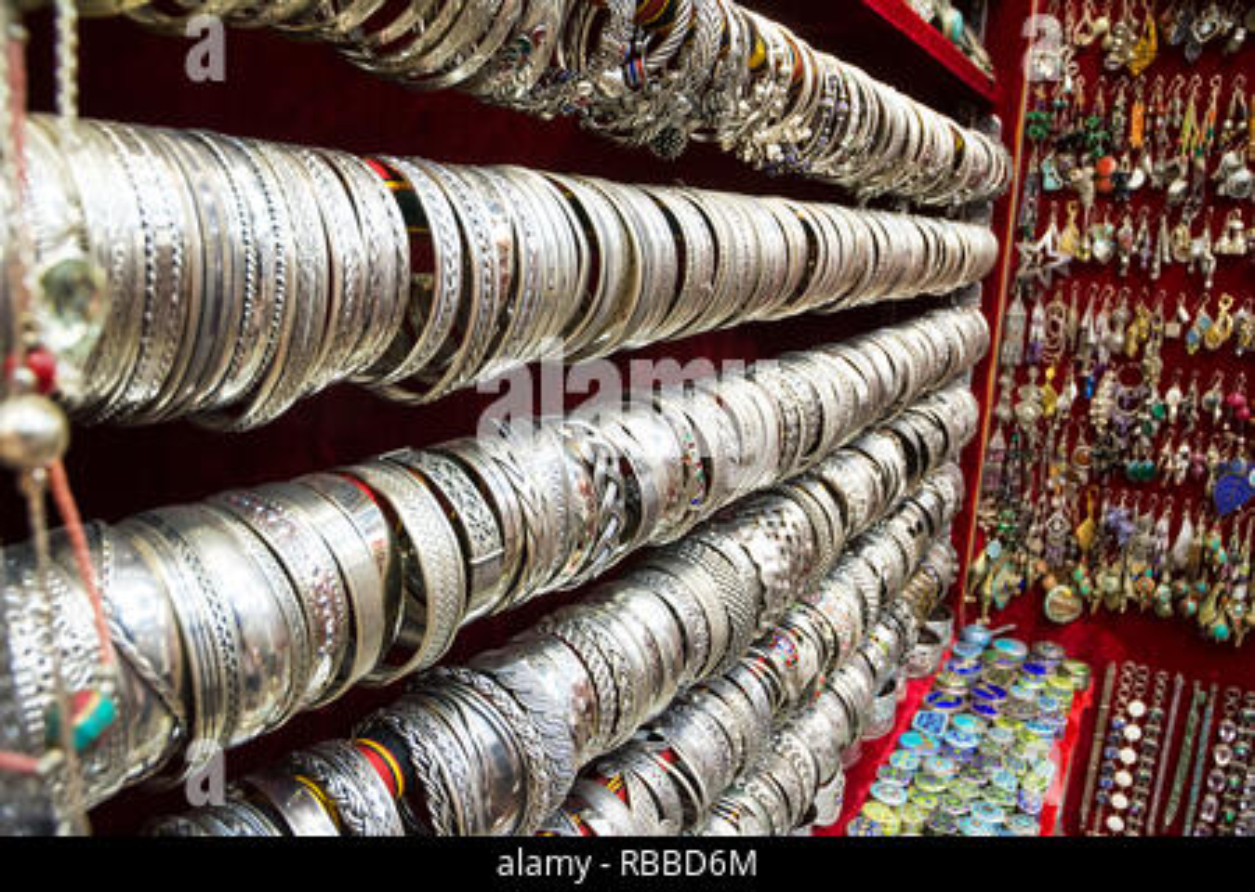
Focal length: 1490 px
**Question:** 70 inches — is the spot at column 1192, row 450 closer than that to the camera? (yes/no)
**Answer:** Yes.

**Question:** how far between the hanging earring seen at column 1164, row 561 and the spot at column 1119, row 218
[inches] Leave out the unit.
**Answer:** 7.3

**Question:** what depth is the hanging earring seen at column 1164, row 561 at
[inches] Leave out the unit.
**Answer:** 31.5

